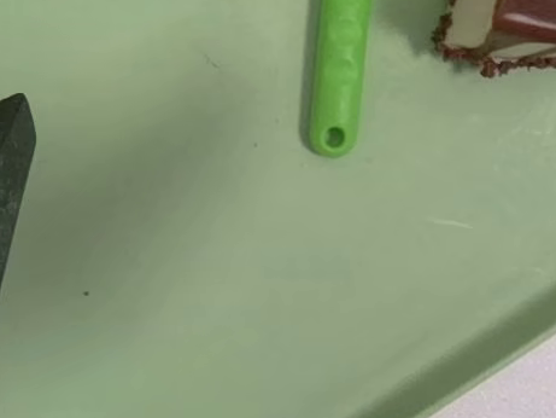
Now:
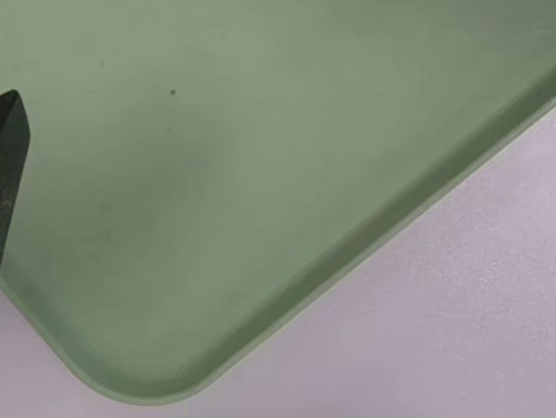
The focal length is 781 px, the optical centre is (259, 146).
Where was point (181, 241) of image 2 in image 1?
out of view
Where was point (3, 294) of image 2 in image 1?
out of view
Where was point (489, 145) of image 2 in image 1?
[438, 388]
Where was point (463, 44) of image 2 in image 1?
[423, 274]
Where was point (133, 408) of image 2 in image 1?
out of view
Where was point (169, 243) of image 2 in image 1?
out of view
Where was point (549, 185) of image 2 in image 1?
out of view
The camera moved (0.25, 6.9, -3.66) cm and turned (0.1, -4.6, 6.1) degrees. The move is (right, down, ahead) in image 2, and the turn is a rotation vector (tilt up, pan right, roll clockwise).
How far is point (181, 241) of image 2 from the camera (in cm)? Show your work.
Match in image 1: out of view, so can't triangulate
Depth by eye: about 27.8 cm
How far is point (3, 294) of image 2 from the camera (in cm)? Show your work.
Match in image 1: out of view, so can't triangulate
Depth by eye: about 28.3 cm
